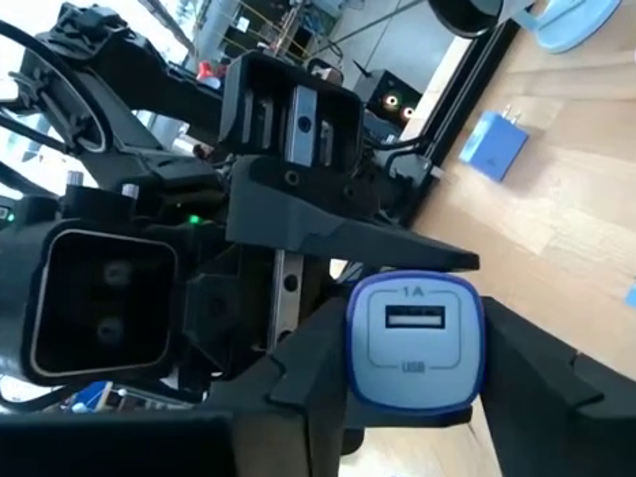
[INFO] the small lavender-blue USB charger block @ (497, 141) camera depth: 437 mm.
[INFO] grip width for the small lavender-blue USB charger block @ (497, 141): 50 mm.
